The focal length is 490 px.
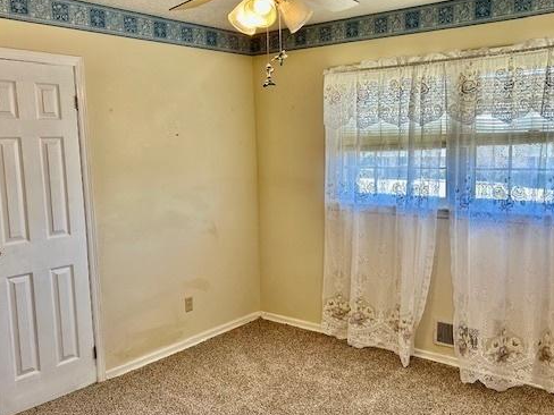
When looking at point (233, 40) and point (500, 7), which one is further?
point (233, 40)

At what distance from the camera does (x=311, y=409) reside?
279cm

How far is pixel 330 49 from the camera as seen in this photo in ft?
11.7

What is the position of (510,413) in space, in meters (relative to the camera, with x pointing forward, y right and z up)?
(2.65, 1.29, -1.14)

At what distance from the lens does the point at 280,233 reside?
13.5 feet

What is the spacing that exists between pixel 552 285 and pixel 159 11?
2962 millimetres

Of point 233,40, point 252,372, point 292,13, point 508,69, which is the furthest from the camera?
point 233,40

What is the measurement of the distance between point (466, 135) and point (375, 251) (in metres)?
1.02

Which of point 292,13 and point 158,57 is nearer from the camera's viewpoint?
point 292,13

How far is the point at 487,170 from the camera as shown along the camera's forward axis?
288 centimetres

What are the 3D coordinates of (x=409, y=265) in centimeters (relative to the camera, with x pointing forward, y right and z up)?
(327, 90, -40)

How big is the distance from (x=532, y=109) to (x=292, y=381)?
2.19 metres

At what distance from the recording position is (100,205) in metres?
3.19

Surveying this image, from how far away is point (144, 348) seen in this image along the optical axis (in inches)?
137

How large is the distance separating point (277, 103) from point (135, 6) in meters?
1.30

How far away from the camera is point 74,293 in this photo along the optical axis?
3102 mm

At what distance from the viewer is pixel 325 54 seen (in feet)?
11.8

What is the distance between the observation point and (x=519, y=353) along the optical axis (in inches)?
113

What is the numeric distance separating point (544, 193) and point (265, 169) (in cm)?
218

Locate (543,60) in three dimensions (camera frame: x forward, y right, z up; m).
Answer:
(2.63, 1.48, 0.82)

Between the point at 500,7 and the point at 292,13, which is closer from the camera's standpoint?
the point at 292,13

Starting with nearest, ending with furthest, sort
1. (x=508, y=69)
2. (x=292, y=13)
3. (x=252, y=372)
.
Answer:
(x=292, y=13), (x=508, y=69), (x=252, y=372)

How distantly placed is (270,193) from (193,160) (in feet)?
2.47
